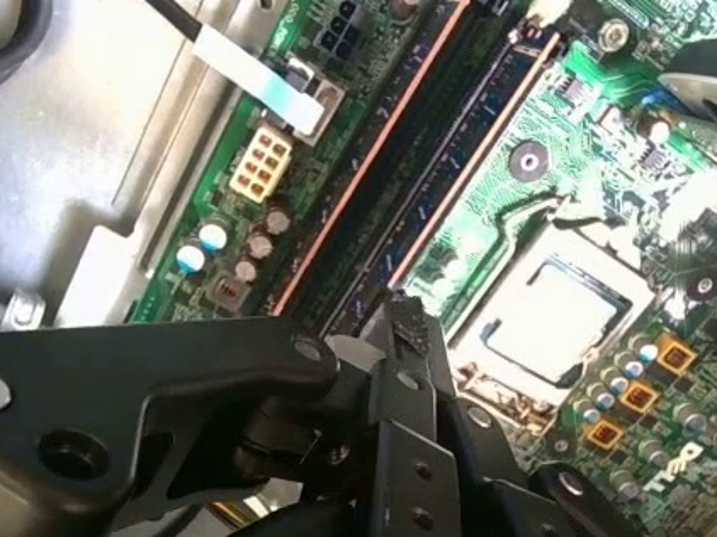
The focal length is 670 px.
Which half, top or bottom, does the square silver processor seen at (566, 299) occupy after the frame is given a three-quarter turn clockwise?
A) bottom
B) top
B

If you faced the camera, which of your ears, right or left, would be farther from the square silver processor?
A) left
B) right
B

